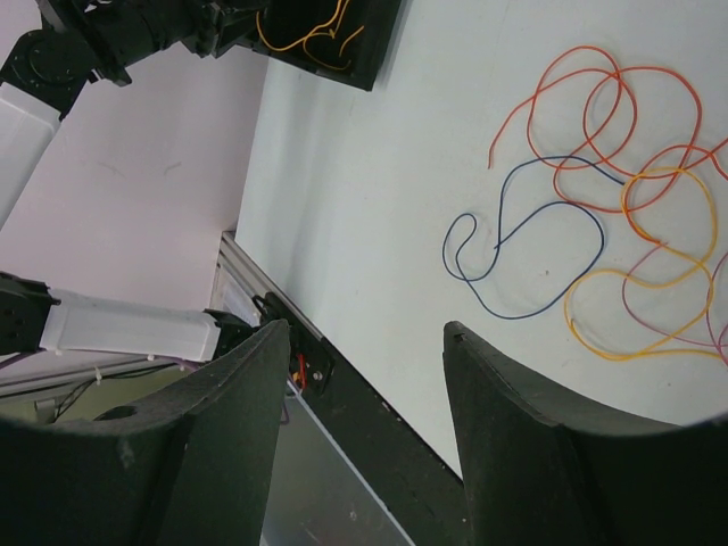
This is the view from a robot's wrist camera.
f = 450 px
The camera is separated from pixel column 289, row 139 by 0.693 m.
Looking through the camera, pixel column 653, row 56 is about 0.325 m away.
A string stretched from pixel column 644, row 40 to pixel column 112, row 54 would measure 0.477 m.
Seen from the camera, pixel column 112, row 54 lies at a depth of 0.438 m.
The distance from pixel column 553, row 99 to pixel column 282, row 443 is 0.660 m.
